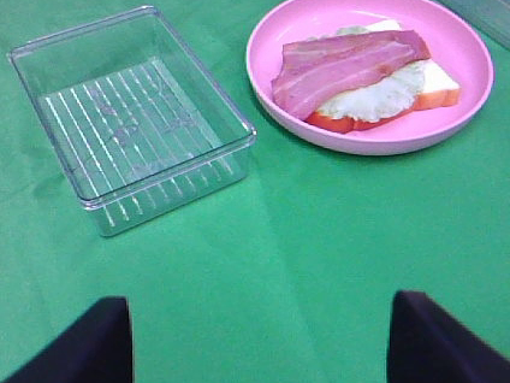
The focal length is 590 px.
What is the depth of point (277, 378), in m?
0.363
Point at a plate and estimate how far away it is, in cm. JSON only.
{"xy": [325, 10], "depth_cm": 57.7}
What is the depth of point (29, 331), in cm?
38.3
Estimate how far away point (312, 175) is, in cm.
46.7
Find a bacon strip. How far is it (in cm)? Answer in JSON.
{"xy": [330, 66], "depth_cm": 49.7}
